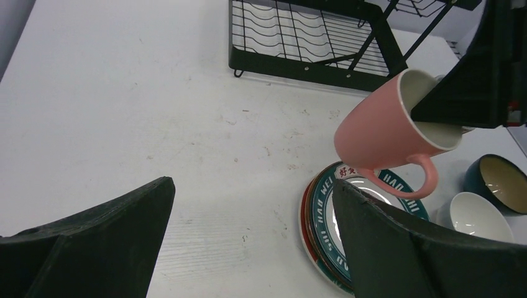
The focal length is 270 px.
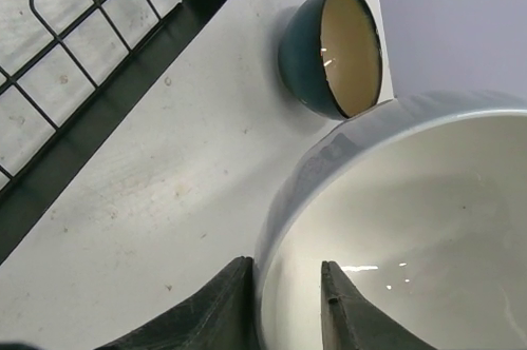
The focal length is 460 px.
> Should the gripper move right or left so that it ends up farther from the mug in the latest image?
left
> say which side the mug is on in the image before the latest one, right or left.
right
